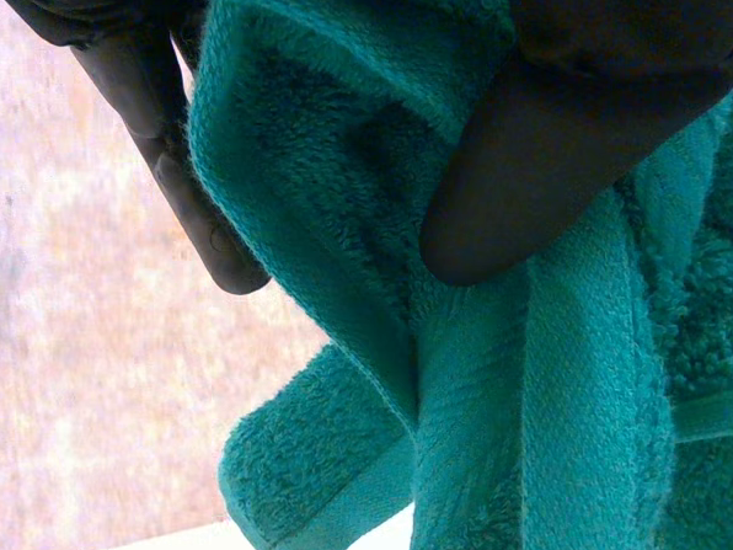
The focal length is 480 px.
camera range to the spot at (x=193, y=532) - 641mm
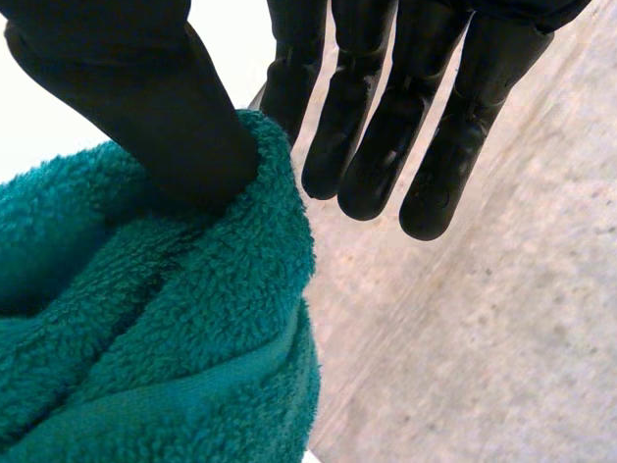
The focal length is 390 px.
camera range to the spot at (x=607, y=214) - 588mm
